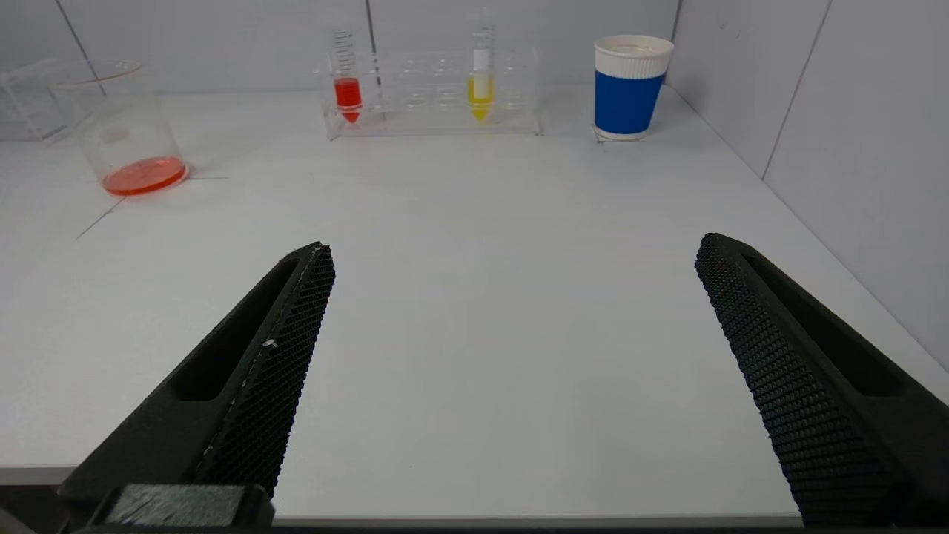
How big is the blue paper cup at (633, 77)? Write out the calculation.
Real size ≈ 10.8 cm
Opposite edges: (633, 139), (634, 36)
Size in pixels = sqrt((634 - 633)^2 + (139 - 36)^2) = 103 px
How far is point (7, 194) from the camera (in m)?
0.456
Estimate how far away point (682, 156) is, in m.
0.486
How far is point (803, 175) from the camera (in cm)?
38.5
